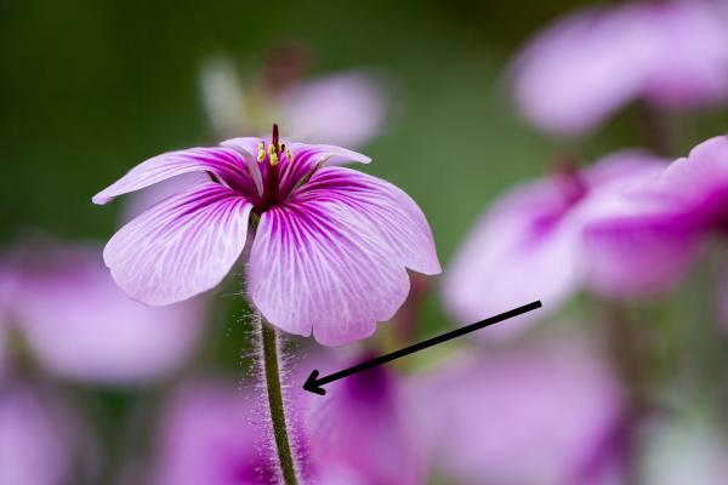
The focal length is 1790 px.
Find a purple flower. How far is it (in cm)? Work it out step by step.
Pixel: (295, 235)
Edge pixels: (94, 199), (436, 257)
Size in pixels = √((436 - 94)² + (257 - 199)²) = 347 px
Physical size ≈ 2.7 cm
Distance = focal length × physical size / size in pixels = 1790 × 2.7 / 347 = 13.9 cm
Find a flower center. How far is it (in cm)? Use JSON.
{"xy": [271, 170], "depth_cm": 14.8}
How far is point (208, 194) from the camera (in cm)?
14.7
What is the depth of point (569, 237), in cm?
17.1
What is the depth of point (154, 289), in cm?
13.5
